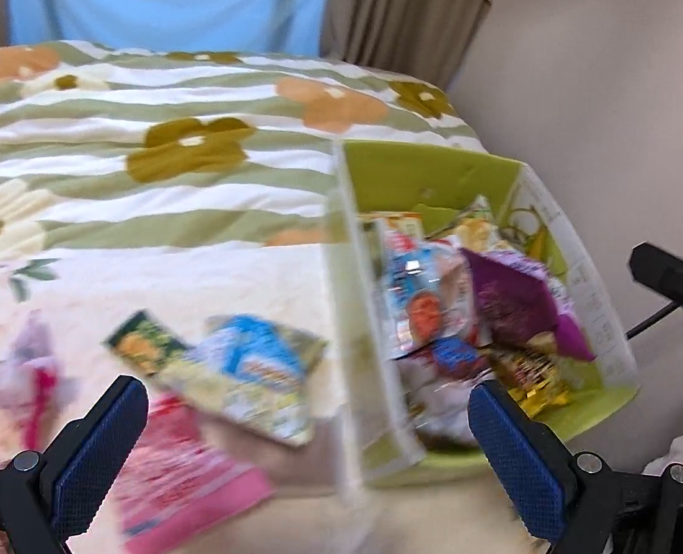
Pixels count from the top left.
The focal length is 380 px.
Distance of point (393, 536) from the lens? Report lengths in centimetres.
27.1 cm
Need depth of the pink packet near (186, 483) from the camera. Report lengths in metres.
0.215 m
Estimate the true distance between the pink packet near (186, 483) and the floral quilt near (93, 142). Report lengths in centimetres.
78.9 cm
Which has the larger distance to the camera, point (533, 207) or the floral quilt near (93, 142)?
the floral quilt near (93, 142)
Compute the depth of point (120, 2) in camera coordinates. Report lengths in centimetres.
94.9 cm
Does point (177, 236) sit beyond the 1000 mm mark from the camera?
no
